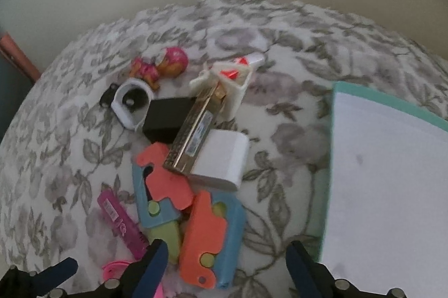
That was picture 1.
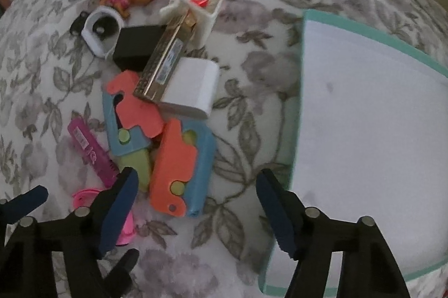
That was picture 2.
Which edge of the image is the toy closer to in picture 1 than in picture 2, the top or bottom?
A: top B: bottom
B
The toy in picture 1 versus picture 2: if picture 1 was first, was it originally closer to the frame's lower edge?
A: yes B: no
A
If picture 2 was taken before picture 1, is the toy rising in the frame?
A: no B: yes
A
